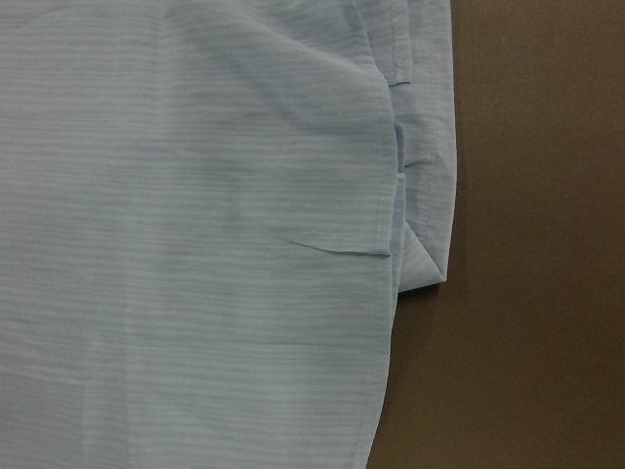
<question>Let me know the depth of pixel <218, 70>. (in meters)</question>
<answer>0.275 m</answer>
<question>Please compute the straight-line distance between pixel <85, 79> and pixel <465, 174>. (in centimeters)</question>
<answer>24.3 cm</answer>
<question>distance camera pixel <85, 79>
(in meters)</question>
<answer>0.288 m</answer>
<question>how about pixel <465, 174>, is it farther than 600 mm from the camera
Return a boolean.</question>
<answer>false</answer>
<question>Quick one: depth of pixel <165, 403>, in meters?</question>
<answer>0.265 m</answer>
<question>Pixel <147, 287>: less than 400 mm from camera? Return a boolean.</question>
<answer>true</answer>
